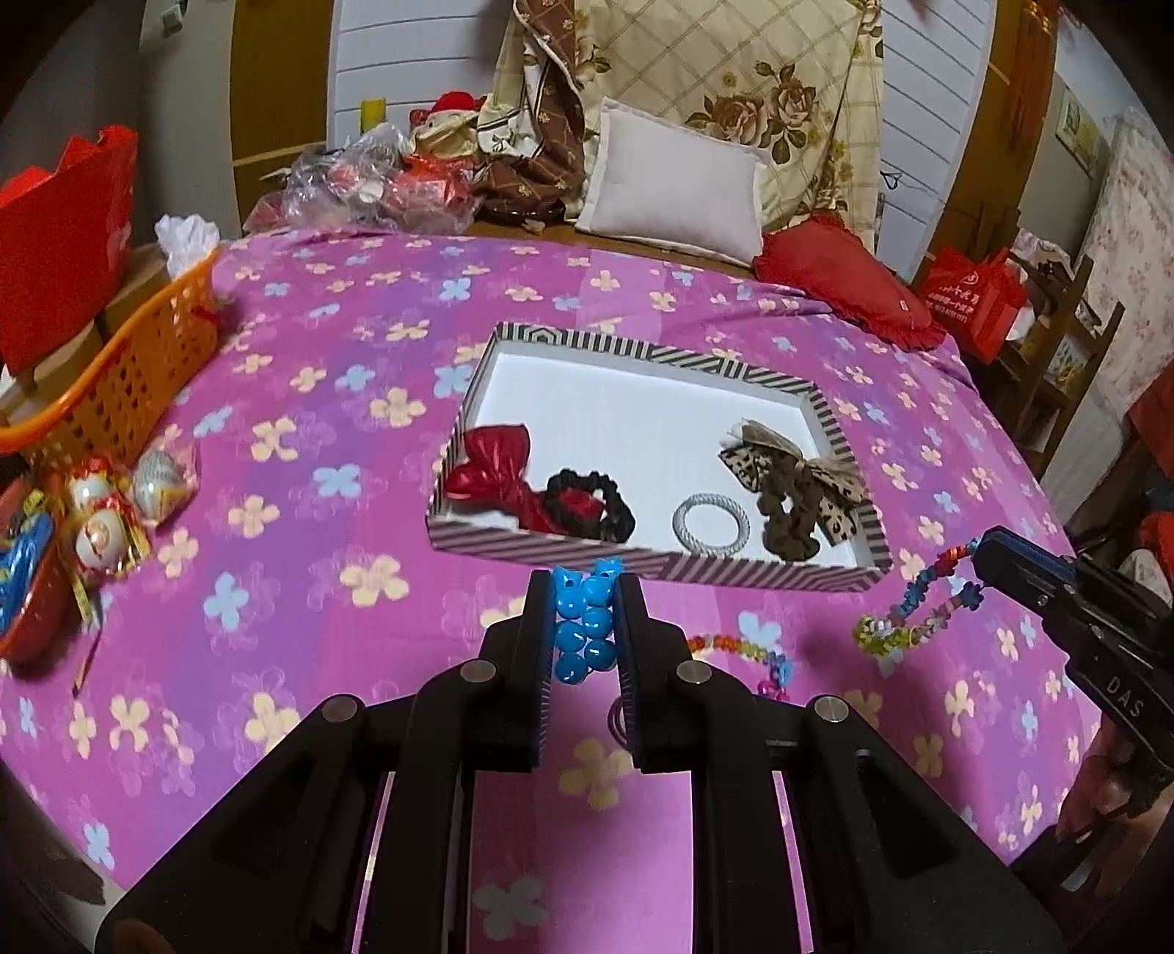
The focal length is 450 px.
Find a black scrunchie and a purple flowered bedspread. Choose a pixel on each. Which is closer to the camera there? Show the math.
Black scrunchie: at (617, 525), depth ≈ 29.8 cm
Purple flowered bedspread: at (299, 581), depth ≈ 24.5 cm
Depths: 24.5 < 29.8
Answer: purple flowered bedspread
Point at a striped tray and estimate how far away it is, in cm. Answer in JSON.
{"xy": [454, 531], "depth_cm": 25.8}
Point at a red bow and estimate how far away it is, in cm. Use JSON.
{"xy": [499, 448], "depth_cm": 30.9}
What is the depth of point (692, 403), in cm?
41.4
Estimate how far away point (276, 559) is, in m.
0.250
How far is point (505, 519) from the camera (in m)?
0.299
